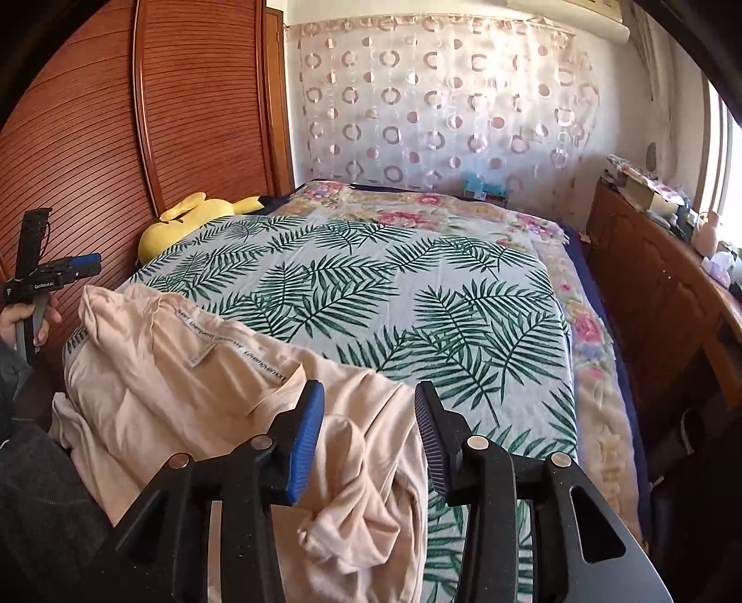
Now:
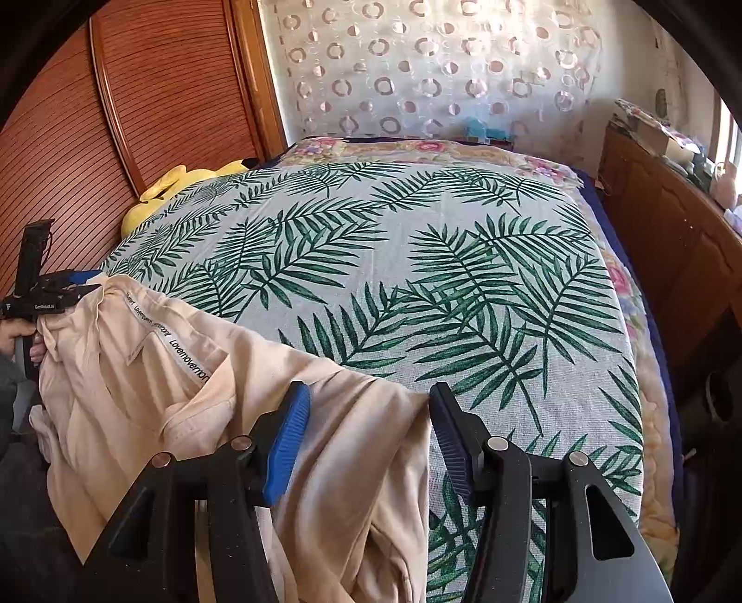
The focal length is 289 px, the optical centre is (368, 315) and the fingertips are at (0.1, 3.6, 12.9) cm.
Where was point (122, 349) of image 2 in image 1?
[181, 354]
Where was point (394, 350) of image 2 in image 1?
[404, 371]
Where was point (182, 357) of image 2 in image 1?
[258, 363]
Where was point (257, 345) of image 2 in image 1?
[317, 360]
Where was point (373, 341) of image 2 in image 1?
[390, 364]
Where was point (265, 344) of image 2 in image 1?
[322, 360]
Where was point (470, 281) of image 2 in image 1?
[455, 329]
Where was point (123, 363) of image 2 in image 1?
[185, 364]
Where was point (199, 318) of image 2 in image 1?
[265, 337]
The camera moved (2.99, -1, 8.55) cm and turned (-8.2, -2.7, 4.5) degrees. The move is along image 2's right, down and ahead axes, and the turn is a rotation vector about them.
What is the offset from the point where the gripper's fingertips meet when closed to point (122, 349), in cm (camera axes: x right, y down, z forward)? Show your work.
Match in image 1: (181, 354)
Lens distortion: too large to triangulate
Depth ~ 15.4 cm
Right of the camera ~ -18.2 cm
Down from the camera ~ 2.6 cm
Offset = (right, down, depth) - fingertips = (-18.2, 2.6, 15.4) - (0.1, 3.6, 12.9) = (-18.3, -1.0, 2.5) cm
Is that point where the fingertips would close? no
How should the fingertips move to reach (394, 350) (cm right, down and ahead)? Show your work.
Match in image 1: (404, 371)
Lens distortion: small
Without the rotation = (404, 371) rotated by (8.2, 2.7, -4.5) degrees = (420, 326)
Parallax in x = 420 - 394 = 26 px
Pixels from centre = 420 - 368 = 52 px
Depth = (focal length * move right - pixels from centre * move ahead) / parallax = (289 * 2.99 - 52 * 8.55) / 26 = (864.11 - 444.6) / 26 = 419.51 / 26 = 16.1 cm
Right of the camera = (x - centre x) * depth / focal length = (394 - 368) * 16.1 / 289 = 1.4 cm
Down from the camera = (y - centre y) * depth / focal length = (350 - 315) * 16.1 / 289 = 1.9 cm
Offset = (right, down, depth) - fingertips = (1.4, 1.9, 16.1) - (0.1, 3.6, 12.9) = (1.3, -1.7, 3.2) cm
Is that point where the fingertips would close? no
